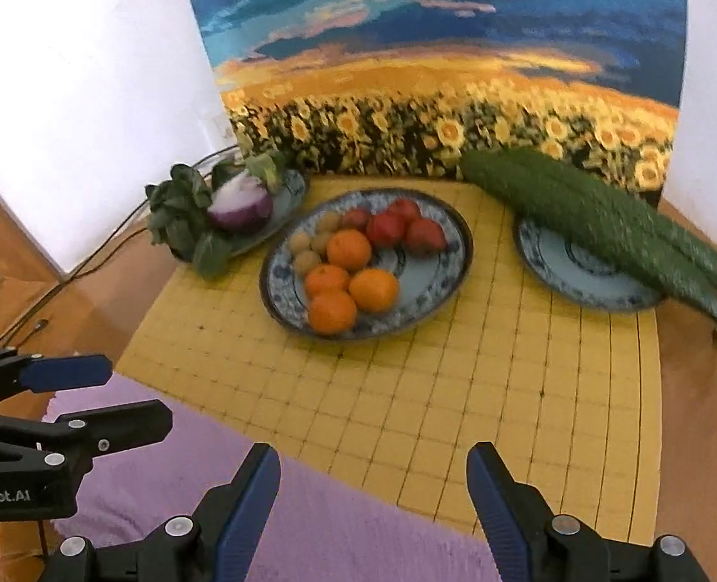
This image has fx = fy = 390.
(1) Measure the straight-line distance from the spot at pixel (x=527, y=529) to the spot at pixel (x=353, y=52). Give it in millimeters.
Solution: 395 millimeters
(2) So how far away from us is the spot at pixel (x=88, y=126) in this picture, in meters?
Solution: 0.410 meters
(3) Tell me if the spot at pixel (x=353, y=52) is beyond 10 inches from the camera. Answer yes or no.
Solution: Yes
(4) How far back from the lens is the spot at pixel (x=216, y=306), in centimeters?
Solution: 34.5 centimeters
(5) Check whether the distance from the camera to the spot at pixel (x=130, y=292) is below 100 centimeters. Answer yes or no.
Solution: Yes
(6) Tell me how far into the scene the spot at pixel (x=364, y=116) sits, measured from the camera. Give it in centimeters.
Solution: 38.1 centimeters
